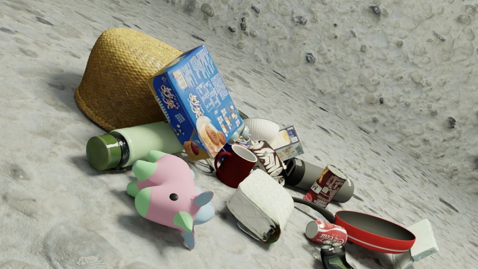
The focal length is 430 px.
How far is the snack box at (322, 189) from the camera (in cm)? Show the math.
Edges: (339, 169), (314, 203)
Actual size across the view ~ 11.9 cm
Apparent size = sqrt((339 - 314)**2 + (203 - 169)**2) = 42 px
Depth = focal length * actual size / apparent size = 430 * 11.9 / 42 = 121.8 cm
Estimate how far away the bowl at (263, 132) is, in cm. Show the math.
Edges: (243, 121), (279, 128)
Actual size across the view ~ 10.8 cm
Apparent size = sqrt((279 - 243)**2 + (128 - 121)**2) = 37 px
Depth = focal length * actual size / apparent size = 430 * 10.8 / 37 = 125.5 cm
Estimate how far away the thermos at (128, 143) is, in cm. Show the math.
Edges: (87, 159), (174, 133)
Actual size across the view ~ 18.7 cm
Apparent size = sqrt((174 - 87)**2 + (159 - 133)**2) = 91 px
Depth = focal length * actual size / apparent size = 430 * 18.7 / 91 = 88.4 cm
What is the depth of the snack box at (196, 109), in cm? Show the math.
Edges: (174, 59), (220, 151)
Actual size across the view ~ 22.3 cm
Apparent size = sqrt((220 - 174)**2 + (151 - 59)**2) = 103 px
Depth = focal length * actual size / apparent size = 430 * 22.3 / 103 = 93.1 cm
